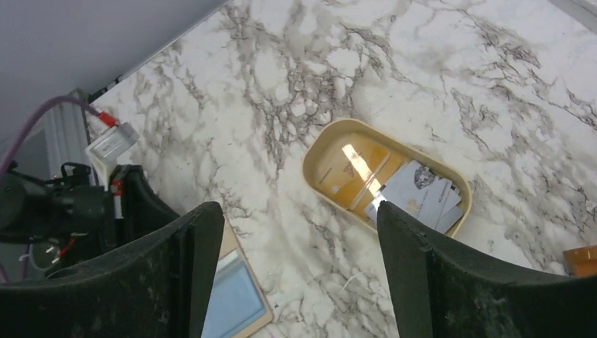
(1) camera to the spot at (x=218, y=332) distance pls
Options: 41.6 cm | 7.3 cm | 13.0 cm | 23.3 cm
Solution: 41.6 cm
(2) Camera distance of the spot at (x=528, y=5)?
Options: 19.7 cm | 9.5 cm | 41.2 cm | 4.5 cm
Solution: 41.2 cm
(3) How far from the camera would you say the spot at (x=361, y=261) is?
Options: 38.3 cm | 75.9 cm
Solution: 38.3 cm
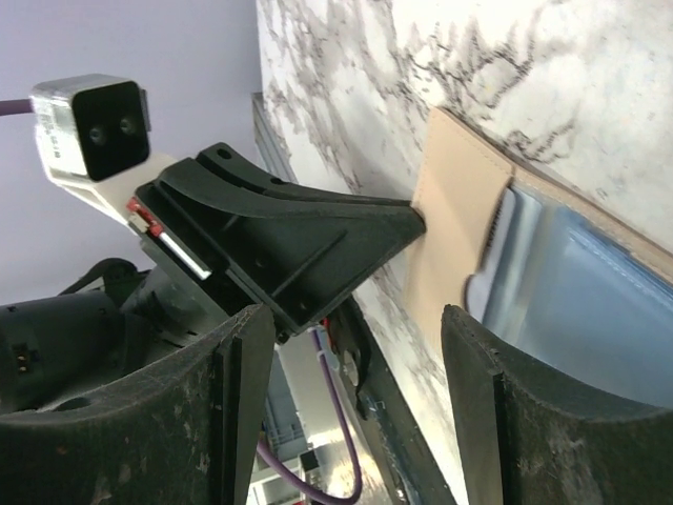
(4) camera to the spot at (x=175, y=238) distance pls
Options: 21.4 cm | 37.9 cm
Solution: 21.4 cm
(5) Camera distance of the spot at (x=615, y=332)?
Options: 23.3 cm | 11.7 cm
Solution: 11.7 cm
(6) How far from the camera would you say the spot at (x=8, y=403) is?
Options: 5.1 cm | 8.2 cm | 21.3 cm | 13.2 cm
Solution: 21.3 cm
